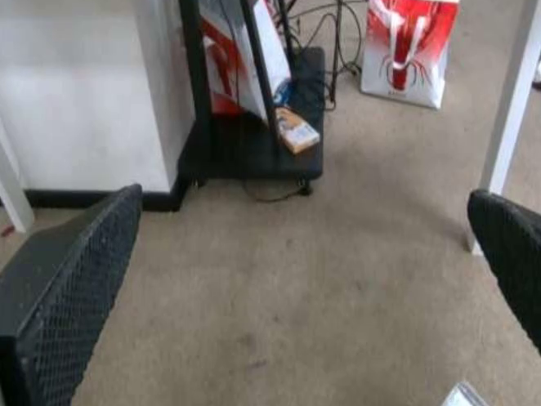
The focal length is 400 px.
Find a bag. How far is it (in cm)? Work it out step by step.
Location: (411, 14)
Edge pixels: (367, 32), (447, 46)
Size in pixels = sqrt((447 - 367)**2 + (46 - 32)**2) = 81 px
True size ~ 26.8 cm
Distance = focal length * true size / size in pixels = 400 * 26.8 / 81 = 132.3 cm
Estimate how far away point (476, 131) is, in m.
1.309
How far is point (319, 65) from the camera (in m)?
1.502
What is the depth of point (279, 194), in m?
1.159
